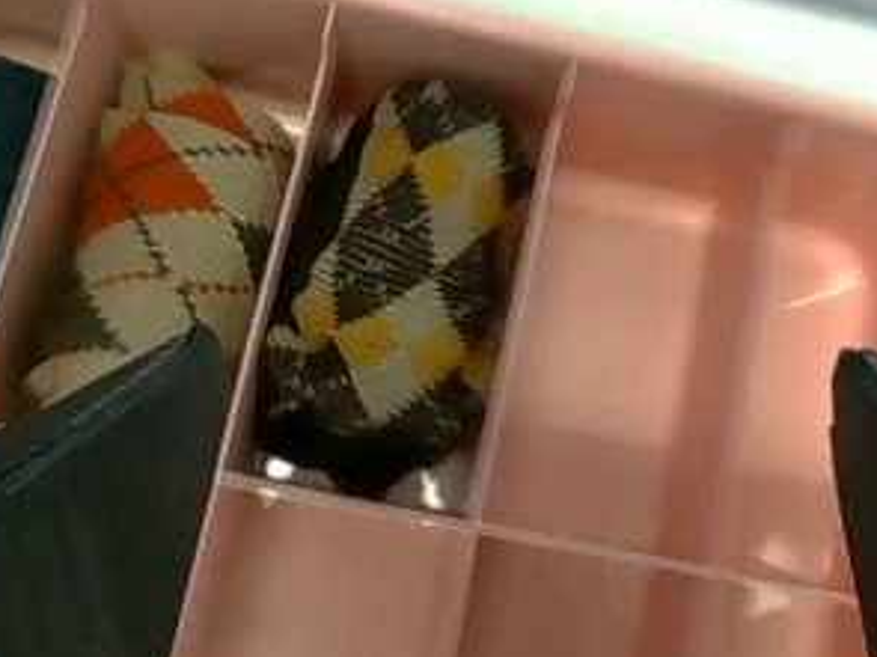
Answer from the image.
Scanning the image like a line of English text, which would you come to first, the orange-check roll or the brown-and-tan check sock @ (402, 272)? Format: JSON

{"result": "the orange-check roll"}

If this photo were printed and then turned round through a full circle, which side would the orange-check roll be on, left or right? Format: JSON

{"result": "left"}

